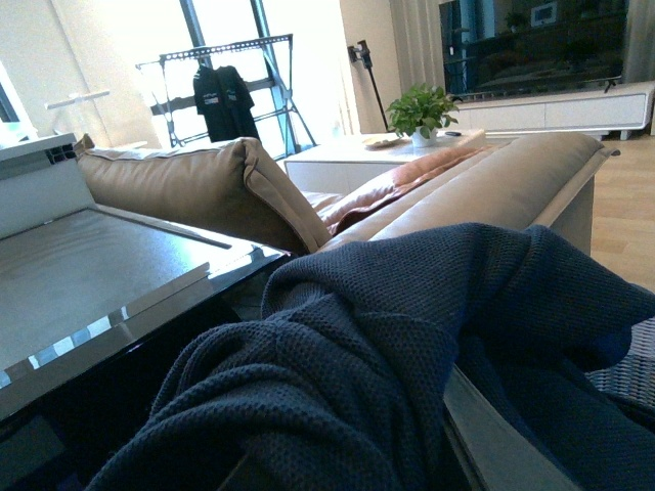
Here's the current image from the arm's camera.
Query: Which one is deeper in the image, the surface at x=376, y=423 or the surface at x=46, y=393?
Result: The surface at x=46, y=393.
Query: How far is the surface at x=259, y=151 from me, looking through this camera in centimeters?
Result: 67.5 cm.
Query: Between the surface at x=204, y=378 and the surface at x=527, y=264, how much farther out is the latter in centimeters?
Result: 2.1 cm.
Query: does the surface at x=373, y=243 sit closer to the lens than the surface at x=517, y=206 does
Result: Yes.
